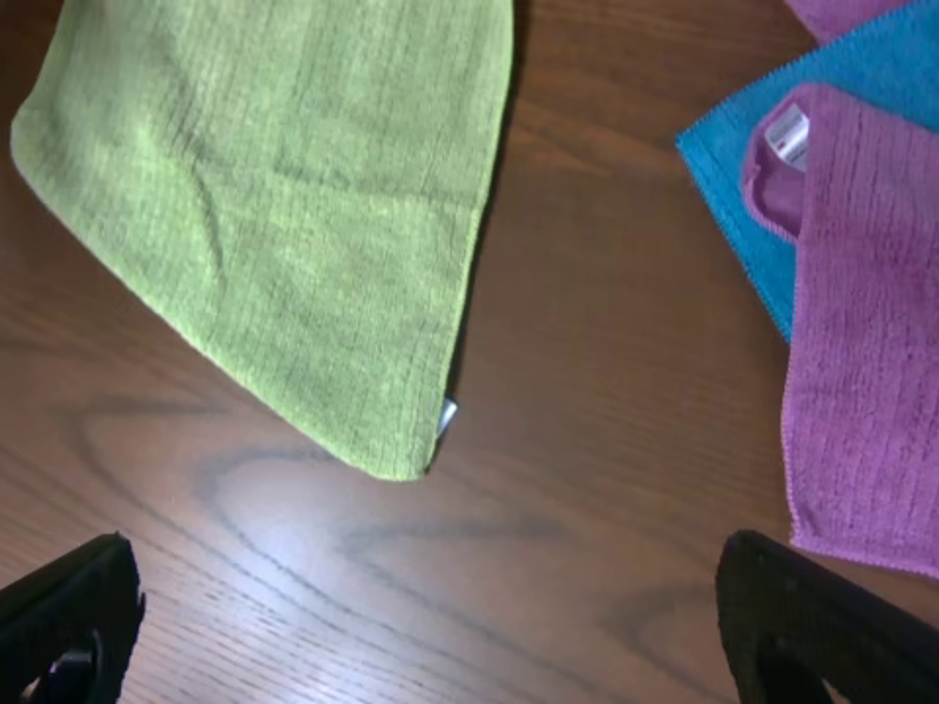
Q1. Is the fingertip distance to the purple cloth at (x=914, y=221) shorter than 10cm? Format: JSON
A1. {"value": false}

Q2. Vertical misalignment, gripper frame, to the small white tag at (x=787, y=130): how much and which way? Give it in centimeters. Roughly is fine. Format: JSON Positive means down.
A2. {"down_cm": -4}

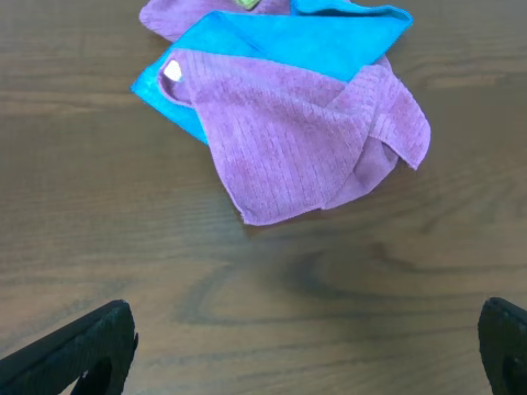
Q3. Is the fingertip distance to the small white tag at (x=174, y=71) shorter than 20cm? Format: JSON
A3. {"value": false}

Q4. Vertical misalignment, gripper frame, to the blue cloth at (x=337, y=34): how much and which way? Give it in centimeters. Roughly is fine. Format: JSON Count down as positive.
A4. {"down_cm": -7}

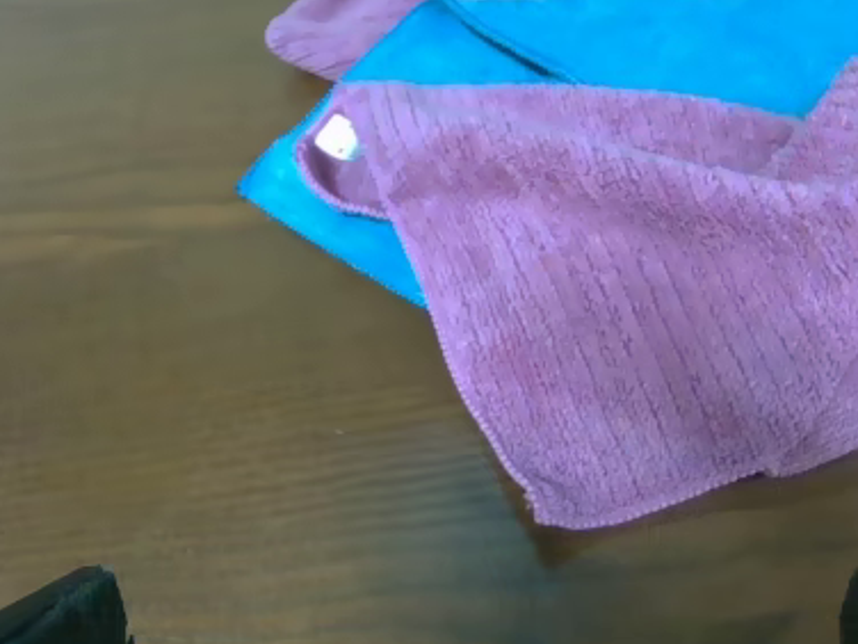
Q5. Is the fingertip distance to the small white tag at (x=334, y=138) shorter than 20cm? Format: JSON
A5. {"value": false}

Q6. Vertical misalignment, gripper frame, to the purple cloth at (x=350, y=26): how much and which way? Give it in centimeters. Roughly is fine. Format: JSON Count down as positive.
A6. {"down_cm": -7}

